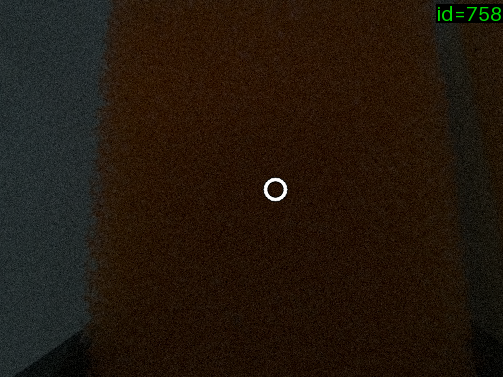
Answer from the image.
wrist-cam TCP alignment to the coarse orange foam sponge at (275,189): Left 1 millimetre, up 31 millimetres.
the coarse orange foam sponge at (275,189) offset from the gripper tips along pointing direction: 10 millimetres.
